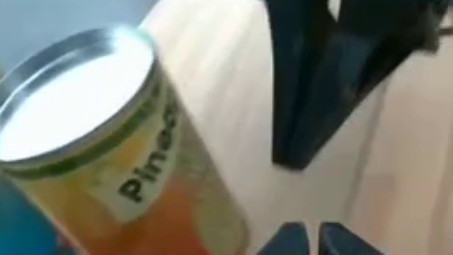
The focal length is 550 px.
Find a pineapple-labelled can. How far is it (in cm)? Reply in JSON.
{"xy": [84, 130], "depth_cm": 16.9}
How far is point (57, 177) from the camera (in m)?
0.18
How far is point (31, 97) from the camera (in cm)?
19.4
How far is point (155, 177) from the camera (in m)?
0.19
